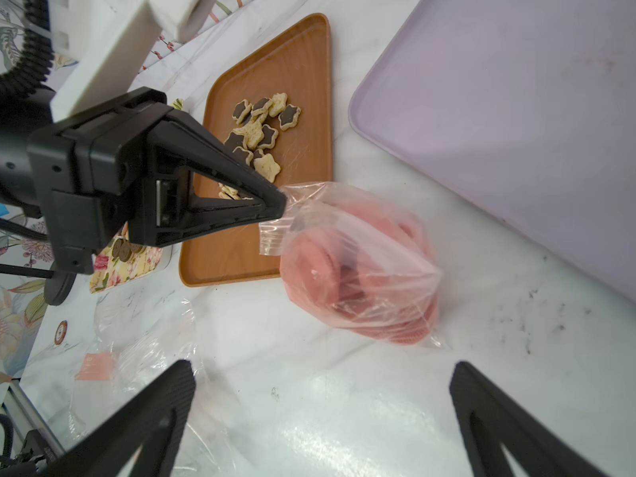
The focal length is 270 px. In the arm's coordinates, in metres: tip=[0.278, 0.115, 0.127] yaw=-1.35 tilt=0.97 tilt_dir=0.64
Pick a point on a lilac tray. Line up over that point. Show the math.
Lilac tray: pixel (547, 103)
Spot straight below the gripper: (407, 364)
Offset right in the image ≈ 0.114 m
Offset up in the image ≈ 0.155 m
Image right, in the arm's axes = (cos(yaw), sin(yaw)) = (cos(-1.35), sin(-1.35)) = (0.219, -0.976)
Image up, in the arm's axes = (-sin(yaw), cos(yaw)) = (0.976, 0.219)
Move = offset right × image right + offset up × image up = 0.114 × (0.219, -0.976) + 0.155 × (0.976, 0.219) = (0.176, -0.077) m
Goal = tip + move = (0.278, 0.115) + (0.176, -0.077) = (0.454, 0.038) m
Length of the move = √(0.176² + (-0.077)²) = 0.192 m
Lined up before the move (within 0.02 m)? 0.192 ≥ 0.02, so no
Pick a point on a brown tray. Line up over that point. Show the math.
Brown tray: pixel (289, 66)
Spot straight below the gripper: (407, 364)
Offset right in the image ≈ -0.112 m
Offset up in the image ≈ 0.324 m
Image right, in the arm's axes = (cos(yaw), sin(yaw)) = (cos(-1.35), sin(-1.35)) = (0.219, -0.976)
Image up, in the arm's axes = (-sin(yaw), cos(yaw)) = (0.976, 0.219)
Move = offset right × image right + offset up × image up = -0.112 × (0.219, -0.976) + 0.324 × (0.976, 0.219) = (0.292, 0.180) m
Goal = tip + move = (0.278, 0.115) + (0.292, 0.180) = (0.570, 0.295) m
Length of the move = √(0.292² + 0.180²) = 0.343 m
Lined up before the move (within 0.02 m)? 0.343 ≥ 0.02, so no
